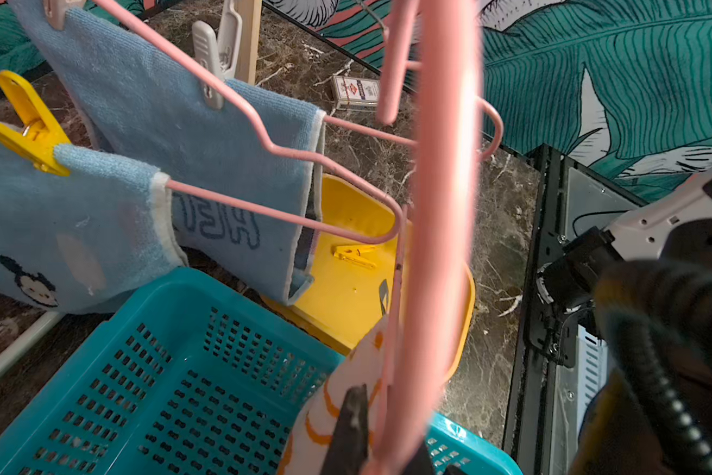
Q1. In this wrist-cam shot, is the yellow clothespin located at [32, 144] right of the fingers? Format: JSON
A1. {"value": false}

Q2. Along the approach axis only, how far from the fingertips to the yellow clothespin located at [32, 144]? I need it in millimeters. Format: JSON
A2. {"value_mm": 97}

